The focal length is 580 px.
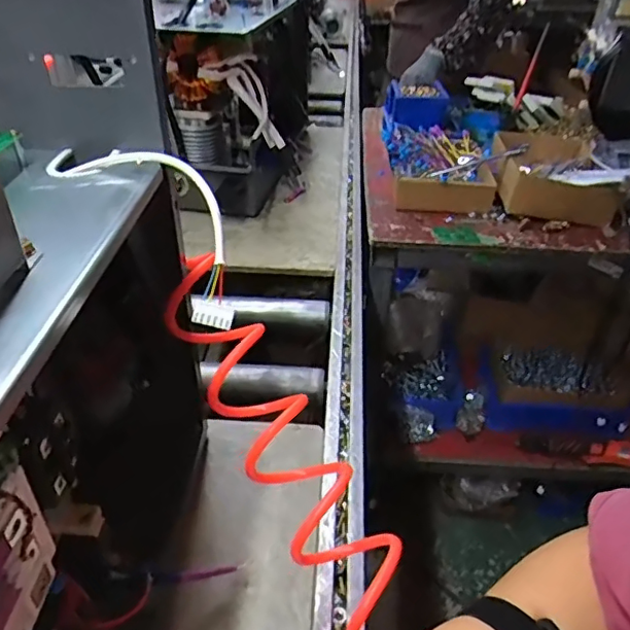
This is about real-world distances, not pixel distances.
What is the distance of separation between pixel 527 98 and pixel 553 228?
1.227 ft

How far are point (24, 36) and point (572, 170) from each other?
87.1 centimetres

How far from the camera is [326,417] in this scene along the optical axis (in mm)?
615

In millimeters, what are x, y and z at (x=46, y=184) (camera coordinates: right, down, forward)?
(-172, -83, 369)

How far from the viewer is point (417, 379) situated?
4.075 feet

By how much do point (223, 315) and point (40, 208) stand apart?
0.408 ft

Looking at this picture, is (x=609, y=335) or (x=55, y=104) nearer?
(x=55, y=104)

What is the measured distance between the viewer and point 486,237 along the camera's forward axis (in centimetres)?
88.8

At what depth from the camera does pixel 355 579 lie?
0.465m

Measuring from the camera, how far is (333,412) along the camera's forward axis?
61.8 centimetres

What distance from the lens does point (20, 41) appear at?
1.247ft

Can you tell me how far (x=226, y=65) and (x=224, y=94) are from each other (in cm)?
4.6

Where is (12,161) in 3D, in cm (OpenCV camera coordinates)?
(-20.4, -10.4, 38.9)

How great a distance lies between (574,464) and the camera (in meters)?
1.126

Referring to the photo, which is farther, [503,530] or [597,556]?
[503,530]

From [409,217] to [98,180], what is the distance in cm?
62.3

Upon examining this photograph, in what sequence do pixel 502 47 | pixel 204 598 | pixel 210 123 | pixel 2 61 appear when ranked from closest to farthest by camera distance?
pixel 2 61 → pixel 204 598 → pixel 210 123 → pixel 502 47

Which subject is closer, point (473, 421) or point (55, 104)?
point (55, 104)

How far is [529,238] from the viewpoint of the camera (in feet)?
2.878

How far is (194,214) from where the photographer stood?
0.927 meters

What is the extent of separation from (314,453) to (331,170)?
73.9cm

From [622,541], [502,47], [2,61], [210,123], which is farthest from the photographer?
[502,47]

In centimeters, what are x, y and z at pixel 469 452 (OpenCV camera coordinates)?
(31.2, 27.7, 115.9)
